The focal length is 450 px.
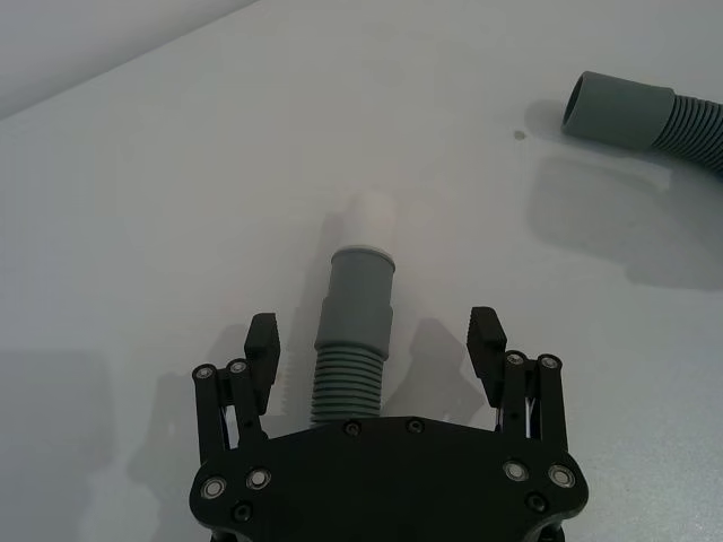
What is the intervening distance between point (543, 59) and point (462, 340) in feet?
0.619

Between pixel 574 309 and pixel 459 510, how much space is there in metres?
0.130

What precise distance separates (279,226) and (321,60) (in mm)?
115

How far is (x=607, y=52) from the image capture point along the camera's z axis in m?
0.277

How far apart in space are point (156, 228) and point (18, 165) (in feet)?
0.294

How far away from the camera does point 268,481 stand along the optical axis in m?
0.102

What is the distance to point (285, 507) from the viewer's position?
3.76 inches

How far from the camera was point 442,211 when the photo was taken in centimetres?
21.4

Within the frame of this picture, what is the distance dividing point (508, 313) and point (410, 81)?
0.142 m

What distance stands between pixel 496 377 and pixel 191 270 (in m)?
0.138

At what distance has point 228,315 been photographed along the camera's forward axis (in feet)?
0.631

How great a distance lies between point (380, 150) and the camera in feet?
0.757

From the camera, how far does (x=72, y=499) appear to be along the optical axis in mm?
158

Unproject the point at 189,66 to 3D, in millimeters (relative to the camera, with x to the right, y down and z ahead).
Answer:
(-103, -117, 262)

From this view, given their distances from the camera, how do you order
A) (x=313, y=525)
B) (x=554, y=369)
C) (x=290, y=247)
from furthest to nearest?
(x=290, y=247), (x=554, y=369), (x=313, y=525)

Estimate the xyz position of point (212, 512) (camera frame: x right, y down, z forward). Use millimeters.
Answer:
(-33, 54, 96)

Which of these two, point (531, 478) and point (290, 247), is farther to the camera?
point (290, 247)

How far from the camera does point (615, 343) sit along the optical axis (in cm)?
19.1

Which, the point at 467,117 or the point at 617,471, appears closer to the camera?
the point at 617,471

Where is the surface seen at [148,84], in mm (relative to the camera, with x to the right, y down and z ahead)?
(-125, -105, 256)

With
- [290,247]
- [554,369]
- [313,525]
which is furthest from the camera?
[290,247]

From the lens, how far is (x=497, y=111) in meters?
0.246

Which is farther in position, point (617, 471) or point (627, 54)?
point (627, 54)
